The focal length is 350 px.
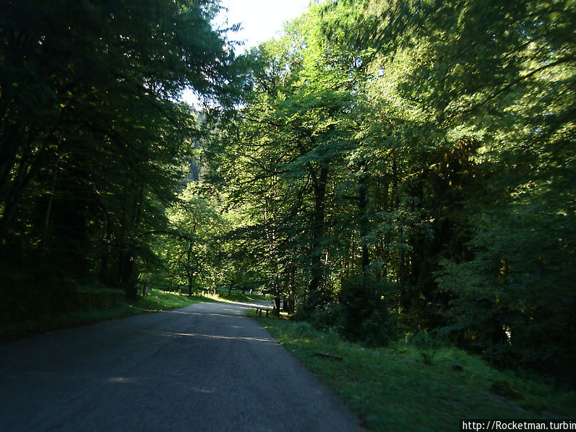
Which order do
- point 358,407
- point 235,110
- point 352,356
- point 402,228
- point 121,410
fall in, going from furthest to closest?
point 402,228 → point 235,110 → point 352,356 → point 358,407 → point 121,410

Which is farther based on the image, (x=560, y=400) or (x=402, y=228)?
(x=402, y=228)

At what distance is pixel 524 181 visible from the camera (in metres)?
6.28

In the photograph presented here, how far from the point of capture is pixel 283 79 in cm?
2305

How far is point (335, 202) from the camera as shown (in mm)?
19041

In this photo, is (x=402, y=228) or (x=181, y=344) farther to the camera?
(x=402, y=228)

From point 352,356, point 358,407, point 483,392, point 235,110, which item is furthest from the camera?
point 235,110

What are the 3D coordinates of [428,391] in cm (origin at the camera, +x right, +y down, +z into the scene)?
(206, 258, 522)

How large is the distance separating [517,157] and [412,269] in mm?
12163

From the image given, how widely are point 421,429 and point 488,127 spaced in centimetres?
539

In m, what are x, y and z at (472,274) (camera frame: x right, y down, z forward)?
(5.60, 1.77, 10.92)

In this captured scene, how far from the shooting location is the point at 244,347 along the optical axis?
29.5ft

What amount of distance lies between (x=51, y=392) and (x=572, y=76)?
334 inches

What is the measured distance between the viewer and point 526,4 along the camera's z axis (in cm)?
498

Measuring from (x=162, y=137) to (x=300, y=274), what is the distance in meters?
10.8

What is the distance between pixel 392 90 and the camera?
12.1 meters

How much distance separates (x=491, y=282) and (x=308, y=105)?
34.9 feet

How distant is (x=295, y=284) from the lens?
20326 millimetres

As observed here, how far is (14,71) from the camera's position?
5483 mm

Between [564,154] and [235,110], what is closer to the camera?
[564,154]

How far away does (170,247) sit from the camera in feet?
126

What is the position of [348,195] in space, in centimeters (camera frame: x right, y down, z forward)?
(311, -106, 1822)

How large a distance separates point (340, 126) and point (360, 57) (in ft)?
12.3
